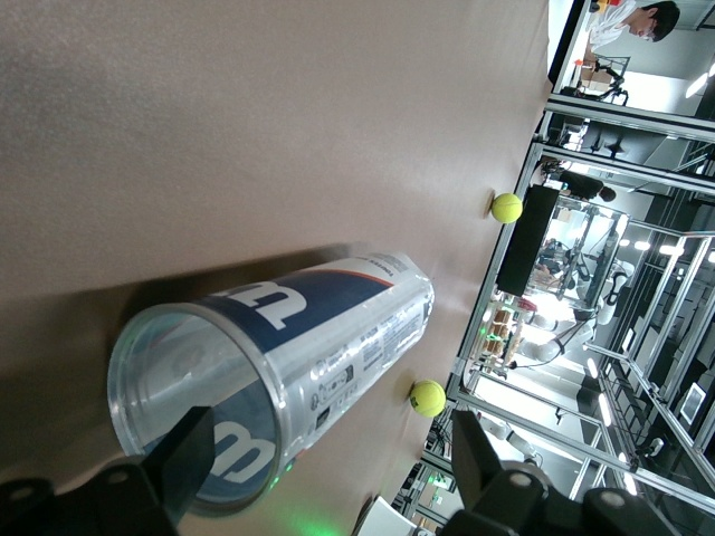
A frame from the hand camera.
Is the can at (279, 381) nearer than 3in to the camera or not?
No
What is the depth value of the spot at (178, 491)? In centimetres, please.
Somewhere near 12.3cm.
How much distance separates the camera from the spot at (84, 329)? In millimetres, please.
It's about 140mm away.
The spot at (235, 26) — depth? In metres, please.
Looks like 0.156m.
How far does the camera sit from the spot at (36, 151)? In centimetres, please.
Maybe 11.1cm.
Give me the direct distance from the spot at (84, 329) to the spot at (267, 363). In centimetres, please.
~6.2cm
